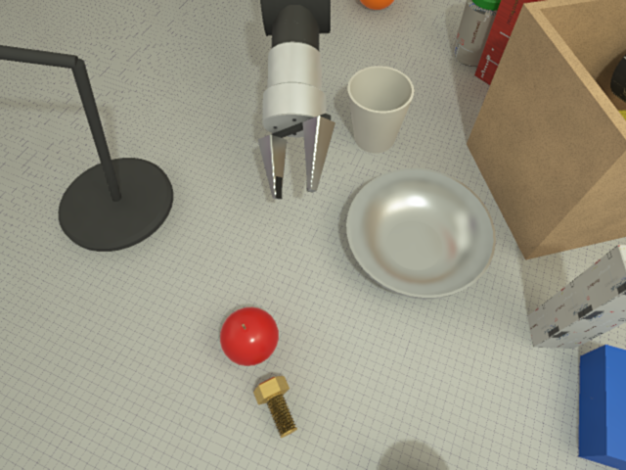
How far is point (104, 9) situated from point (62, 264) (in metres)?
0.531

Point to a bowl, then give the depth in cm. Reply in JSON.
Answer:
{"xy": [421, 233], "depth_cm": 54.9}

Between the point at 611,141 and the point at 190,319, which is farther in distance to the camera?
the point at 190,319

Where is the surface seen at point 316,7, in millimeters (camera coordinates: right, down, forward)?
(5, -262, 487)

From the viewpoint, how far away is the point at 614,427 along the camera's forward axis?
38.4 centimetres

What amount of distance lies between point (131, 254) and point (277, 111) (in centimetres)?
26.7

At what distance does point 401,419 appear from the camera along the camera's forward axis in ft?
1.460

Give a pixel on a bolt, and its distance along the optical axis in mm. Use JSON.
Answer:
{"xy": [276, 403], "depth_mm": 436}

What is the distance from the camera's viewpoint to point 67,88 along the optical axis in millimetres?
710

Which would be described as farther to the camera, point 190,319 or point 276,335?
point 190,319

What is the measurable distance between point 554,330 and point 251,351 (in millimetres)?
316

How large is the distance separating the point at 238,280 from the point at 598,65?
53.3 centimetres

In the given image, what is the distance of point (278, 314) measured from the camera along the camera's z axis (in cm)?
50.8

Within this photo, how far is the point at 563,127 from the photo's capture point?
0.410m

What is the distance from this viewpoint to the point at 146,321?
1.679ft

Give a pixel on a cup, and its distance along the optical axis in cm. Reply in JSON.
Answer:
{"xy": [380, 97], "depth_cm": 61.2}

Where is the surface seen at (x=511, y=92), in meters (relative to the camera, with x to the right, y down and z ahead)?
(0.235, -0.169, 0.487)

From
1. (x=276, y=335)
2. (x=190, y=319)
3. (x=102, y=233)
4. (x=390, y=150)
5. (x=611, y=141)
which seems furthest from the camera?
(x=390, y=150)

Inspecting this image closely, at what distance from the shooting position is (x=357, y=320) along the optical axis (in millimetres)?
500

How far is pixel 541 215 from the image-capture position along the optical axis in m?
0.476
